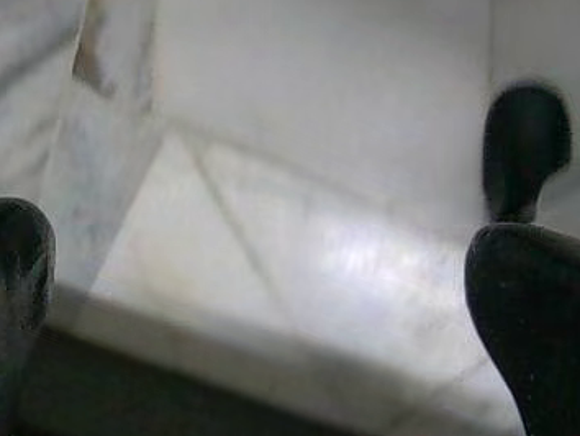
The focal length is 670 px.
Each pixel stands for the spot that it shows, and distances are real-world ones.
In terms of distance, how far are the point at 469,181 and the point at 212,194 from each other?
241 millimetres

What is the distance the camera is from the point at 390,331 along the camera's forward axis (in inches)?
25.35

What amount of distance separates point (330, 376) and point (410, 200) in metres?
0.187

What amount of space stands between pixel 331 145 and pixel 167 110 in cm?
16.6

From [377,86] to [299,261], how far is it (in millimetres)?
181

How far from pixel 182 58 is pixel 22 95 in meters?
0.183

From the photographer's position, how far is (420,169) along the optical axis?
2.036 ft

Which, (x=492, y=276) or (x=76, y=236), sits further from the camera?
(x=76, y=236)

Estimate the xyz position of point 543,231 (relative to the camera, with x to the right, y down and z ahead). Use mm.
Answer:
(34, 2, 94)

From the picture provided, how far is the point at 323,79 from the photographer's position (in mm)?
626

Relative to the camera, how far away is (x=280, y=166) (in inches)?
25.30

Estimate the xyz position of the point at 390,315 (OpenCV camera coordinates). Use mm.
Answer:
(93, 91, 642)

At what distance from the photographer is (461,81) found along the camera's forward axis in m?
0.609

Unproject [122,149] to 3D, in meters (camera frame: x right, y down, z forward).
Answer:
(-0.172, -0.069, 0.667)

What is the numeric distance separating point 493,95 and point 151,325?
0.400 meters

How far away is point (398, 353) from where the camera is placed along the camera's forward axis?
64.5 cm

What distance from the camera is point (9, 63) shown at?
67.5 centimetres

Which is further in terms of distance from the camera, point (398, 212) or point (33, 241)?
point (398, 212)

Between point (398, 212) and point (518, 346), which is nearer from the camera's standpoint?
point (518, 346)

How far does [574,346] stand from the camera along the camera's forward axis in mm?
81

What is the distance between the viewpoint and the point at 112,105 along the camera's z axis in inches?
26.03
